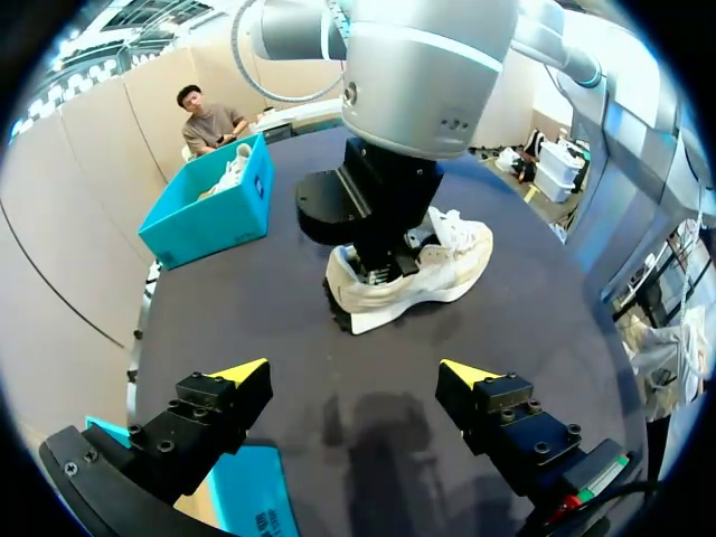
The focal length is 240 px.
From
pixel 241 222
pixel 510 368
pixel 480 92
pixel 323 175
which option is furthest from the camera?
pixel 241 222

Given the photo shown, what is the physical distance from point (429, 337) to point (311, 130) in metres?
1.936

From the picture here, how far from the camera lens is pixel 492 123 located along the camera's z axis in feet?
6.191

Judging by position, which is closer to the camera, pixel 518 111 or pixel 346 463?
pixel 346 463

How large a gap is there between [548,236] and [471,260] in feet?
0.946

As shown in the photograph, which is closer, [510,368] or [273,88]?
[510,368]

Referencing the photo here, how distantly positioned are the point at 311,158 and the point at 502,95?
2.455 meters

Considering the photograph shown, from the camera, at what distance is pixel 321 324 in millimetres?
346

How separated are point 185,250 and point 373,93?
0.530m

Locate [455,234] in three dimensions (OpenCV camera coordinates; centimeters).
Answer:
(14.2, -5.7, 31.1)

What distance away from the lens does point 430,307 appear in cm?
34.4

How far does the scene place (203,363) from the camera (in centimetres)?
31.8

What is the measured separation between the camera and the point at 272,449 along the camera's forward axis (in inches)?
9.07

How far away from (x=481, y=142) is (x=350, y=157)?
275.0cm

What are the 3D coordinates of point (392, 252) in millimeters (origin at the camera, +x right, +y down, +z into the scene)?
(34, -21, 220)

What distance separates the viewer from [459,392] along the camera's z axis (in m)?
0.081

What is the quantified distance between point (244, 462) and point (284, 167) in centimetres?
78.1

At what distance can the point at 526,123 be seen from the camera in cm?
190.7

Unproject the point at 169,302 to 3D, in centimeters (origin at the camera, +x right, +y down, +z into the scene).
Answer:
(-41.6, 6.3, 40.6)

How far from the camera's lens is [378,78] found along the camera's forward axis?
0.319 ft

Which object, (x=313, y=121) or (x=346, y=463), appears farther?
(x=313, y=121)

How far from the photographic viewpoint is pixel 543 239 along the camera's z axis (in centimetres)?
39.6

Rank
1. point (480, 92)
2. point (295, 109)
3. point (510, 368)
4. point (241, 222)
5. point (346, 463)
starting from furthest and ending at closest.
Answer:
point (295, 109) > point (241, 222) > point (510, 368) > point (346, 463) > point (480, 92)
